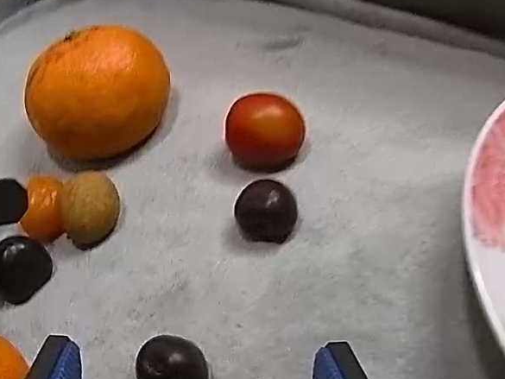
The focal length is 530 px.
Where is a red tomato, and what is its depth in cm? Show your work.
Location: (262, 121)
Edges: (225, 131), (305, 131)
Span in the image = 305 - 225 = 80 px
Real span ≈ 3.3 cm
Depth = focal length × real span / span in the image = 530 × 3.3 / 80 = 21.9 cm
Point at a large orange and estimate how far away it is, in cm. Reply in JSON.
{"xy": [99, 85], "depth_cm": 22.8}
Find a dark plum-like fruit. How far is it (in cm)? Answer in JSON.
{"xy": [171, 366], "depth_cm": 15.5}
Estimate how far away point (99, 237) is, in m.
0.221
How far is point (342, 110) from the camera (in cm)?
23.4
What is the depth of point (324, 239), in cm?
19.2
